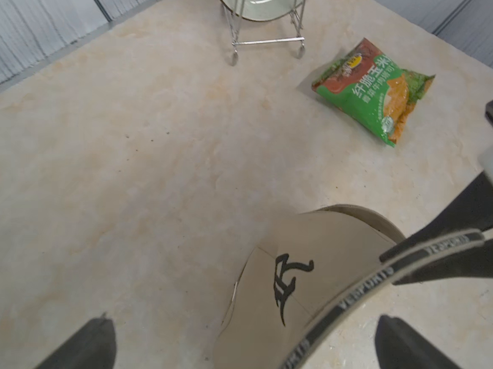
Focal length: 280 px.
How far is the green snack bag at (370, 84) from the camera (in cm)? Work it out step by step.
Physical span ≈ 9.4 cm
Endpoints: (352, 117), (387, 57)
Span in the image = √((387 - 352)² + (117 - 57)²) = 69 px
Depth = focal length · physical span / span in the image = 280 · 9.4 / 69 = 38.1 cm
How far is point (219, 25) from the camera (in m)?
0.48
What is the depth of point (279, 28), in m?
0.49
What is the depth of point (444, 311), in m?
0.31
